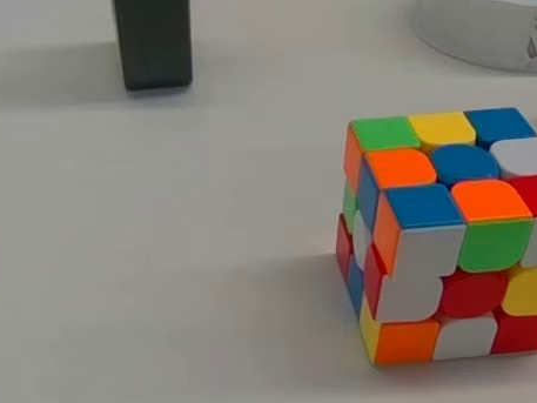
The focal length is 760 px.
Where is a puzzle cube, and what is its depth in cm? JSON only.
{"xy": [462, 192], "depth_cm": 20.8}
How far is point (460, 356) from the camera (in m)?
0.232
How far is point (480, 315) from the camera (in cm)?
22.1
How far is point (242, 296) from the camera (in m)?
0.260
